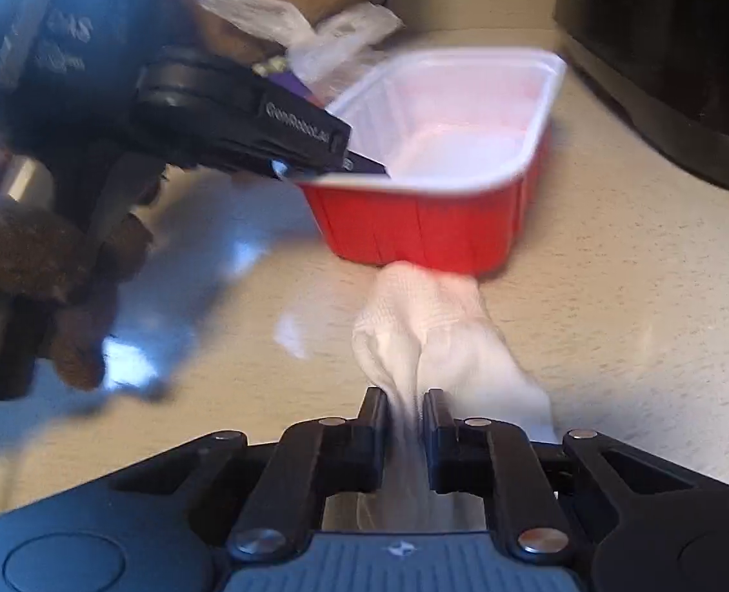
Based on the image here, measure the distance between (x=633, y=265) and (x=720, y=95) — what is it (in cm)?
12.9

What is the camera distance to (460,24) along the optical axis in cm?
49.0

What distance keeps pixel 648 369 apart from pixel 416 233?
12.3cm

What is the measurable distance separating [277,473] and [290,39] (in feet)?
1.290

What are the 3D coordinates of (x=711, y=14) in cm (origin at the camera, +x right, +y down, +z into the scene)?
(20.0, -16.6, 18.8)

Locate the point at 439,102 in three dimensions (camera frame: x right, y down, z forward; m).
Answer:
(0.053, -0.140, 0.322)

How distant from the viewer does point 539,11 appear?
466 mm

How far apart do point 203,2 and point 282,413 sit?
0.373 meters

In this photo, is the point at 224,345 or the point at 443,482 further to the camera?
the point at 224,345

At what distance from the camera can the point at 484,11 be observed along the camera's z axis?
476mm

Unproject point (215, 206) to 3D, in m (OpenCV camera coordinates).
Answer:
(-0.100, -0.059, 0.305)

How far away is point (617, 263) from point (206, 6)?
1.308ft

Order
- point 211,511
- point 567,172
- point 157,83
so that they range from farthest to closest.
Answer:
point 567,172 → point 157,83 → point 211,511

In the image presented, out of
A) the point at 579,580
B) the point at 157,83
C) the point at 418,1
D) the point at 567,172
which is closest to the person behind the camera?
the point at 579,580

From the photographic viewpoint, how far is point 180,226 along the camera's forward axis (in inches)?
11.65

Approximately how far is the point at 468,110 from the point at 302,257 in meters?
0.167

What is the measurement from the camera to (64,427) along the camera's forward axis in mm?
197

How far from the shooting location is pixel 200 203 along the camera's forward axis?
310 millimetres

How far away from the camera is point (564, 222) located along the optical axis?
25.9cm

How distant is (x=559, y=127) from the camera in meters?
0.338

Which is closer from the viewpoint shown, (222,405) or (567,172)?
(222,405)

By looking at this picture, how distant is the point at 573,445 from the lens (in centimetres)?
8.2
